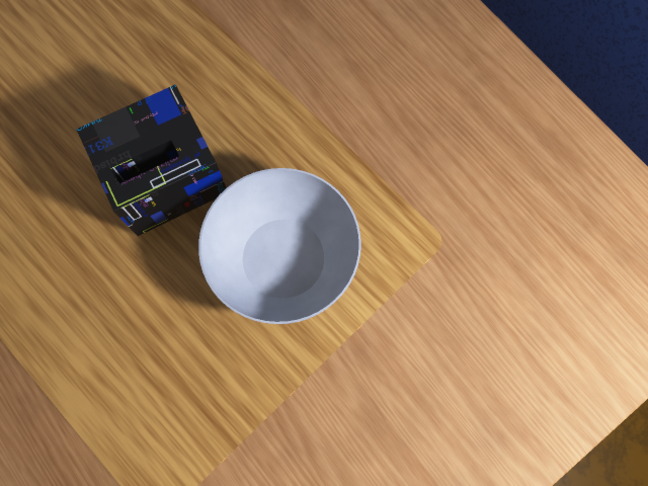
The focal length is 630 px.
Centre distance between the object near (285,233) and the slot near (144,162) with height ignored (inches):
6 inches
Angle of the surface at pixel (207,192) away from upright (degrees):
0°
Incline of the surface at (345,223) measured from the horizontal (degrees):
64°
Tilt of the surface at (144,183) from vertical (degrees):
90°
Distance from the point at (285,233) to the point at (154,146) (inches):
6 inches
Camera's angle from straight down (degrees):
16°
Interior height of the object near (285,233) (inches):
2 inches
